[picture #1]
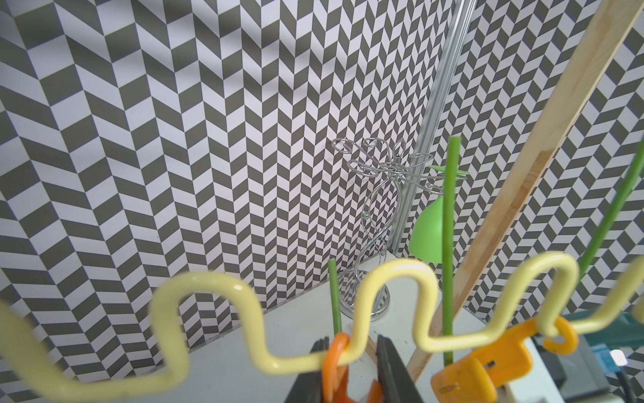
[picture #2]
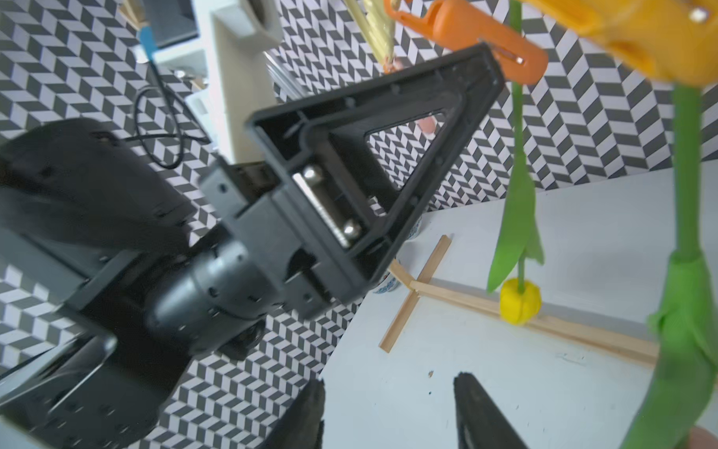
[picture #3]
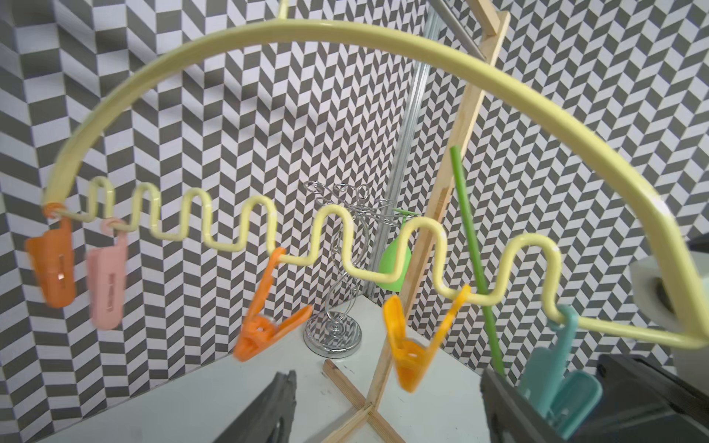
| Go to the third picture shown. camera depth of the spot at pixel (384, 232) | 80 cm |
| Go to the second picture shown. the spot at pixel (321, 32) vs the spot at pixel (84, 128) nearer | the spot at pixel (84, 128) |
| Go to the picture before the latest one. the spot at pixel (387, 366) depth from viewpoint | 48 cm |
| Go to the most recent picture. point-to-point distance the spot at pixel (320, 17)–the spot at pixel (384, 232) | 52 cm |
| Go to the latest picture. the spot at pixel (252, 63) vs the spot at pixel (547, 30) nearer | the spot at pixel (252, 63) |
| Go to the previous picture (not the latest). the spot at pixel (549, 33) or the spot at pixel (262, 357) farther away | the spot at pixel (262, 357) |
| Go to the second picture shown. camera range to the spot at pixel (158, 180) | 15 cm |
